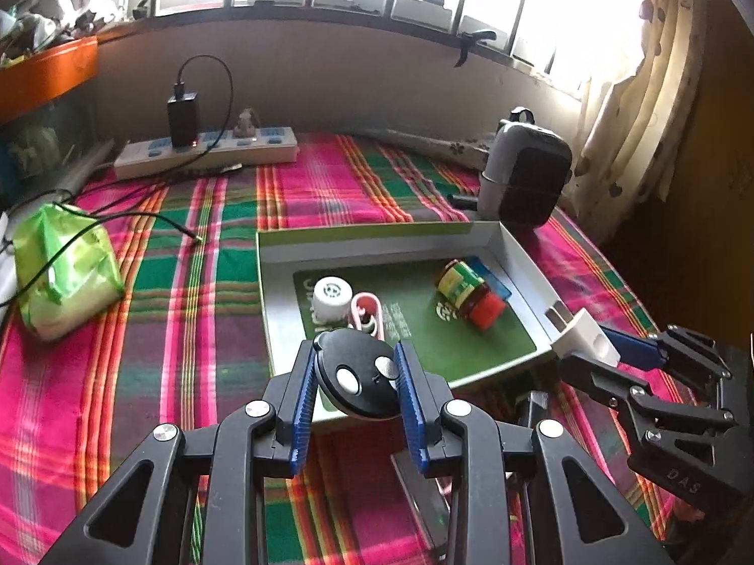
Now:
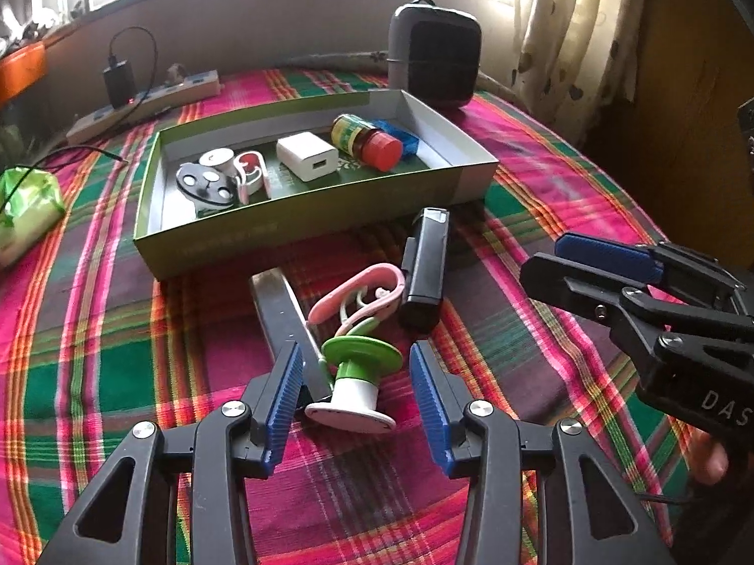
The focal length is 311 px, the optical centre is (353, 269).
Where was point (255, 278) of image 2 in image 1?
[397, 454]
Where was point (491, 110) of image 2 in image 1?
[557, 231]
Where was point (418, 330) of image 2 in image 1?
hidden
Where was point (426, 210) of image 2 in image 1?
[531, 394]
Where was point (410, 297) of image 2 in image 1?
hidden
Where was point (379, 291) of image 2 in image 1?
hidden
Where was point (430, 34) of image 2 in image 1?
[532, 161]
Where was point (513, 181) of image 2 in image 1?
hidden
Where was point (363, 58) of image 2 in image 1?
[442, 147]
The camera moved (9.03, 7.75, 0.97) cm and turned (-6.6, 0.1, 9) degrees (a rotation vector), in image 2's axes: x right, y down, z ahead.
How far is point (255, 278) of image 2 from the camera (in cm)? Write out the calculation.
Match in image 1: (397, 454)
Lens distortion: too large to triangulate
Depth by eye ≈ 15.5 cm
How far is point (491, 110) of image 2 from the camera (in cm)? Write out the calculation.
Match in image 1: (557, 231)
Lens distortion: too large to triangulate
Depth by eye ≈ 37.6 cm
